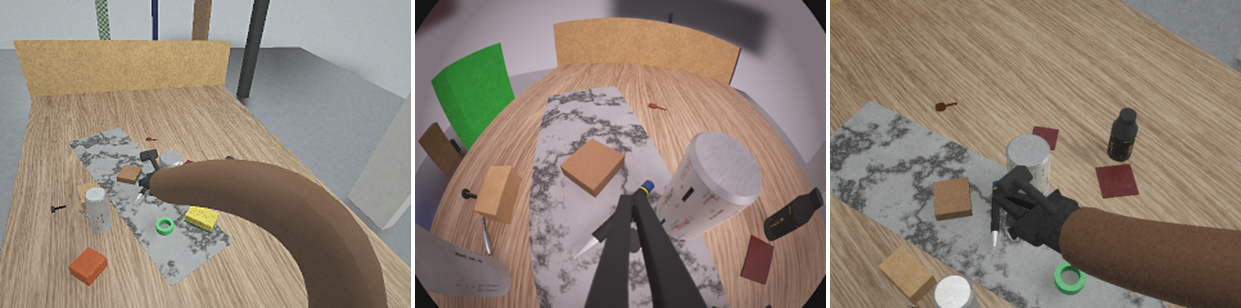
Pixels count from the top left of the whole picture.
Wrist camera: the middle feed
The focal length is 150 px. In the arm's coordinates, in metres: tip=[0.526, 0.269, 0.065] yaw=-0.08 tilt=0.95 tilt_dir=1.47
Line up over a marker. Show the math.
Marker: pixel (605, 227)
Going straight down, the gripper lands at: (627, 221)
Gap right in the image ≈ -0.025 m
Gap up in the image ≈ -0.013 m
Image right, in the arm's axes = (cos(yaw), sin(yaw)) = (cos(-0.08), sin(-0.08)) = (0.997, -0.080)
Image up, in the arm's axes = (-sin(yaw), cos(yaw)) = (0.080, 0.997)
Move = gap right × image right + gap up × image up = -0.025 × (0.997, -0.080) + (-0.013) × (0.080, 0.997) = (-0.026, -0.011) m
Goal = tip + move = (0.526, 0.269) + (-0.026, -0.011) = (0.500, 0.258) m
Length of the move = √((-0.026)² + (-0.011)²) = 0.028 m
Lined up before the move (within 0.02 m)? 0.028 ≥ 0.02, so no
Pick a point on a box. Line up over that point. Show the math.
Box: pixel (593, 166)
Going straight down, the gripper lands at: (627, 221)
Gap right in the image ≈ -0.046 m
Gap up in the image ≈ 0.064 m
Image right, in the arm's axes = (cos(yaw), sin(yaw)) = (cos(-0.08), sin(-0.08)) = (0.997, -0.080)
Image up, in the arm's axes = (-sin(yaw), cos(yaw)) = (0.080, 0.997)
Move = gap right × image right + gap up × image up = -0.046 × (0.997, -0.080) + 0.064 × (0.080, 0.997) = (-0.041, 0.067) m
Goal = tip + move = (0.526, 0.269) + (-0.041, 0.067) = (0.485, 0.336) m
Length of the move = √((-0.041)² + 0.067²) = 0.079 m
Lined up before the move (within 0.02 m)? 0.079 ≥ 0.02, so no
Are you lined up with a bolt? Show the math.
Bolt: pixel (467, 194)
Going straight down, the gripper lands at: (627, 221)
Gap right in the image ≈ -0.271 m
Gap up in the image ≈ -0.011 m (measured in the arm's xy plane; from this camera angle, the point appears above the landing spot)
Image right, in the arm's axes = (cos(yaw), sin(yaw)) = (cos(-0.08), sin(-0.08)) = (0.997, -0.080)
Image up, in the arm's axes = (-sin(yaw), cos(yaw)) = (0.080, 0.997)
Move = gap right × image right + gap up × image up = -0.271 × (0.997, -0.080) + (-0.011) × (0.080, 0.997) = (-0.271, 0.011) m
Goal = tip + move = (0.526, 0.269) + (-0.271, 0.011) = (0.255, 0.280) m
Length of the move = √((-0.271)² + 0.011²) = 0.271 m
Lined up (within 0.02 m)? 0.271 ≥ 0.02, so no
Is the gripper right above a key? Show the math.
Key: pixel (655, 106)
Going straight down, the gripper lands at: (627, 221)
Gap right in the image ≈ 0.072 m
Gap up in the image ≈ 0.273 m
Image right, in the arm's axes = (cos(yaw), sin(yaw)) = (cos(-0.08), sin(-0.08)) = (0.997, -0.080)
Image up, in the arm's axes = (-sin(yaw), cos(yaw)) = (0.080, 0.997)
Move = gap right × image right + gap up × image up = 0.072 × (0.997, -0.080) + 0.273 × (0.080, 0.997) = (0.094, 0.266) m
Goal = tip + move = (0.526, 0.269) + (0.094, 0.266) = (0.620, 0.535) m
Length of the move = √(0.094² + 0.266²) = 0.282 m
Lined up (within 0.02 m)? 0.282 ≥ 0.02, so no
